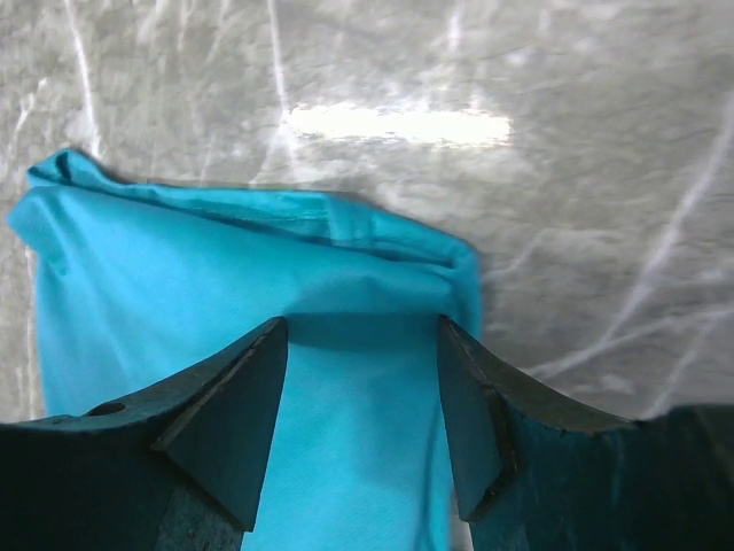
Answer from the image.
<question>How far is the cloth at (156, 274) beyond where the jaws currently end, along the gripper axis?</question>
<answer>3.3 cm</answer>
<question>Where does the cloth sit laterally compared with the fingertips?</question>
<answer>Left 8.3 cm</answer>
